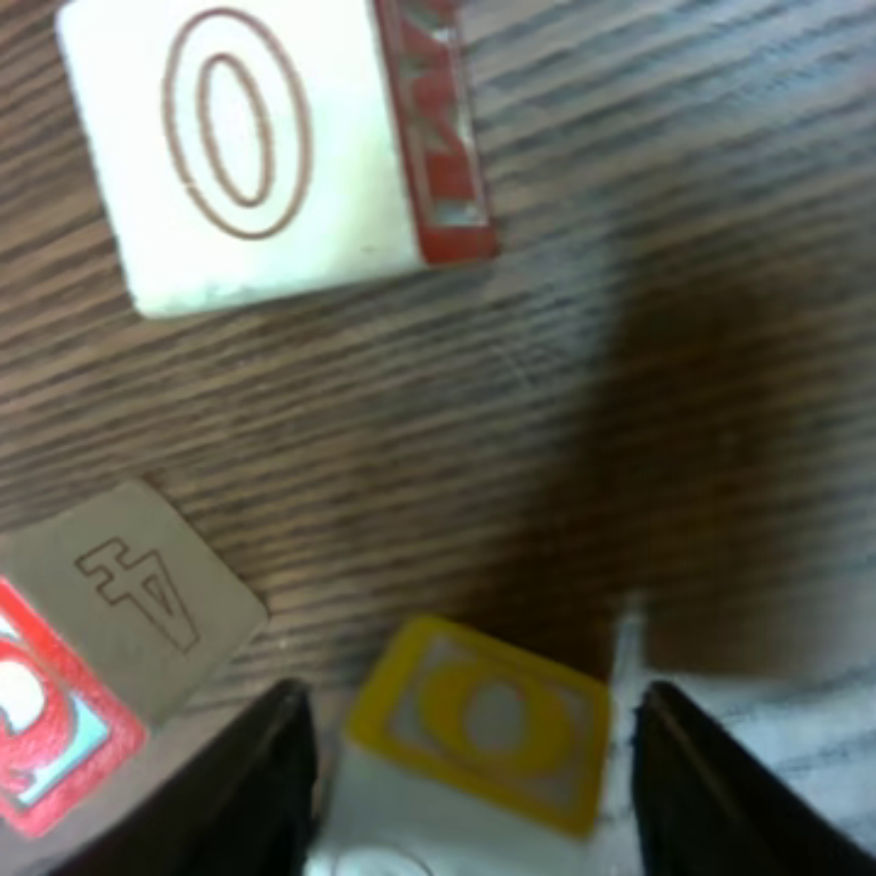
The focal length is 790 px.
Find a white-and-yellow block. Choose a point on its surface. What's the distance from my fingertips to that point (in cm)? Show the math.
Where the fingertips would meet: pixel (468, 725), depth ~ 9.5 cm
White-and-yellow block: pixel (473, 745), depth ~ 8.9 cm
Forward = object depth - fingertip depth = 8.9 - 9.5 = -0.6 cm
Right of the fingertips ~ 0.1 cm
Down from the fingertips ~ 0.0 cm
Distance = sqrt(forward**2 + right**2 + down**2) = sqrt((-0.6)**2 + 0.1**2 + 0.0**2) = 0.6 cm
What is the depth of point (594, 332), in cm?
9.7
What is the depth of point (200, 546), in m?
0.119
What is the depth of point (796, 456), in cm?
9.5
